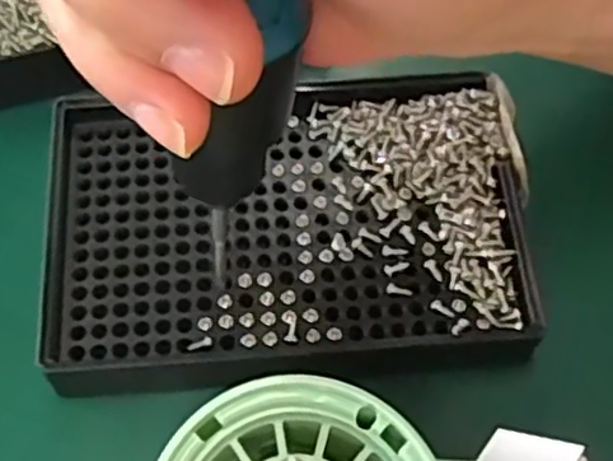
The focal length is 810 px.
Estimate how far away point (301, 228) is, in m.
0.226
